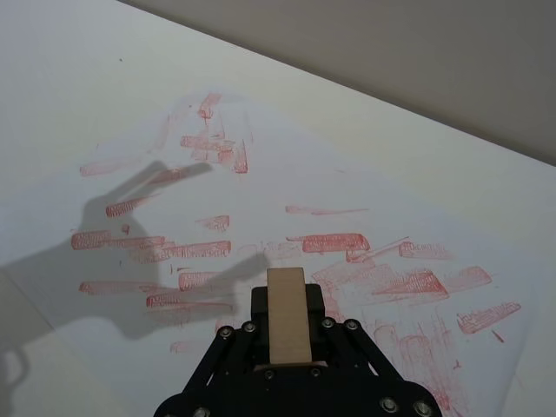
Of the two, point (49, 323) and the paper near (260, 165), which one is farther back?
The paper near (260, 165).
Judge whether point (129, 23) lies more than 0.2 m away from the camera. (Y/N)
Y.
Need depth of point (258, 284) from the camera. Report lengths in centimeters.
19.7 cm.
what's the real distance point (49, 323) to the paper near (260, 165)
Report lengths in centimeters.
15.9 cm.
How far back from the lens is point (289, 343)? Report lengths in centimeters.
13.5 cm.
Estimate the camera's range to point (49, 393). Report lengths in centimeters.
16.2 cm.
